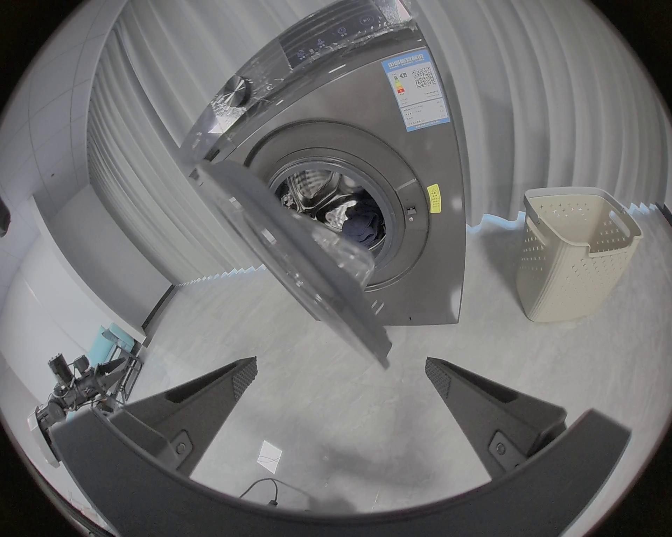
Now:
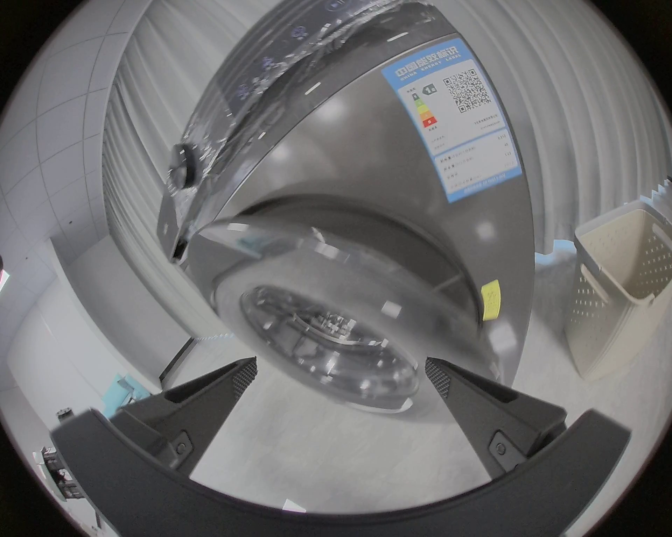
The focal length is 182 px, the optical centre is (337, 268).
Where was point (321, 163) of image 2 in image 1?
[341, 103]
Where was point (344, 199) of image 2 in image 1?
[350, 124]
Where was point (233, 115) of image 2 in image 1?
[292, 66]
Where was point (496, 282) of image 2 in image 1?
[436, 184]
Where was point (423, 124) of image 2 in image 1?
[397, 91]
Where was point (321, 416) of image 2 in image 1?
[303, 334]
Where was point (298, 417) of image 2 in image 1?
[282, 337]
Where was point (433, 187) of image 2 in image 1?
[399, 123]
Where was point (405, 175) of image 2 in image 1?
[385, 115]
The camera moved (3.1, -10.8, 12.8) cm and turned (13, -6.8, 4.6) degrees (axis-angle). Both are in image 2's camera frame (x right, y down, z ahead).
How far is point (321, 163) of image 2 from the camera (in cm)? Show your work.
Same point in image 1: (341, 103)
Lens distortion: too large to triangulate
Depth ≈ 14.1 cm
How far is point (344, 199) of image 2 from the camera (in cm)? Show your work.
Same point in image 1: (350, 124)
Lens distortion: too large to triangulate
Depth ≈ 15.7 cm
